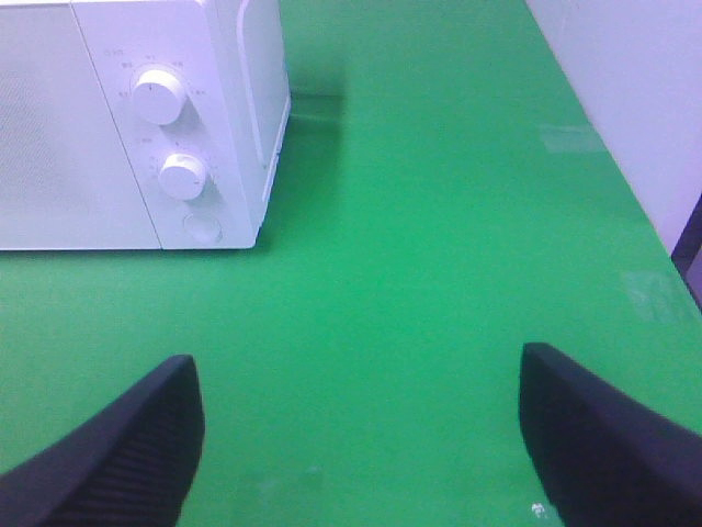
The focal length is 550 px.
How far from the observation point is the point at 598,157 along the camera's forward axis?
68.7cm

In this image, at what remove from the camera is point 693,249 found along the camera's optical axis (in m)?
0.587

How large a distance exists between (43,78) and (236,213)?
0.183 metres

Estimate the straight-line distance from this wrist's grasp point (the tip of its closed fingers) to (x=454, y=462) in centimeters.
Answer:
30.8

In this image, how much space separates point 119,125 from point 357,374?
280 mm

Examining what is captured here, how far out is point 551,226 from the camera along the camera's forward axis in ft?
1.923

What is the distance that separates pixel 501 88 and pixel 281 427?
0.607m

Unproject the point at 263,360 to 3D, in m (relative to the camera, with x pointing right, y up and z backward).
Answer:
(-0.072, -0.095, -0.450)

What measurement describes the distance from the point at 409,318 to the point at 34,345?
31.3cm

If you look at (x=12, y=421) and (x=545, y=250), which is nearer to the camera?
(x=12, y=421)

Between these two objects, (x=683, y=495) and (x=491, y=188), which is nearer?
(x=683, y=495)

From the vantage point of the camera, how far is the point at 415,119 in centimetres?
74.0

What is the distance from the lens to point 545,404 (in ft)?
0.358

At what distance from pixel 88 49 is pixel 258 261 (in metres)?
0.227

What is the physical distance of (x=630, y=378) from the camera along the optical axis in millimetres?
450

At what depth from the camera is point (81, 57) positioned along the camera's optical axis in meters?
0.413

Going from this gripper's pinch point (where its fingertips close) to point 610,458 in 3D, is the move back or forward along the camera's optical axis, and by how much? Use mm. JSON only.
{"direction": "back", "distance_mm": 34}

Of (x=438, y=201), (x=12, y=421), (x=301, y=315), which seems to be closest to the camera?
(x=12, y=421)

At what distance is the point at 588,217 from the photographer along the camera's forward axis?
1.965 feet

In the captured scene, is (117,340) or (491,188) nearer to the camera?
(117,340)

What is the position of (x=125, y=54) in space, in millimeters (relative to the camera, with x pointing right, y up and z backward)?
(-166, 140, -408)

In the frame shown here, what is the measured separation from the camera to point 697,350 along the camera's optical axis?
1.551ft

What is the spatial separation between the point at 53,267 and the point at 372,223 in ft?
1.019

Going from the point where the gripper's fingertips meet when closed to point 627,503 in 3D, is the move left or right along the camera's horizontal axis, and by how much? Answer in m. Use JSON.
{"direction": "right", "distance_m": 0.039}

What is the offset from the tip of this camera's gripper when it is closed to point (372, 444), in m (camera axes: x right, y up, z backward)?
(0.015, -0.114, -0.280)

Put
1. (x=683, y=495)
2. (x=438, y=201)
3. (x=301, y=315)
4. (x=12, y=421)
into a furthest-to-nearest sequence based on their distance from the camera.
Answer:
1. (x=438, y=201)
2. (x=301, y=315)
3. (x=12, y=421)
4. (x=683, y=495)

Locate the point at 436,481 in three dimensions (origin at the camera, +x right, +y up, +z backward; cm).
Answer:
(5.9, -16.4, -38.2)
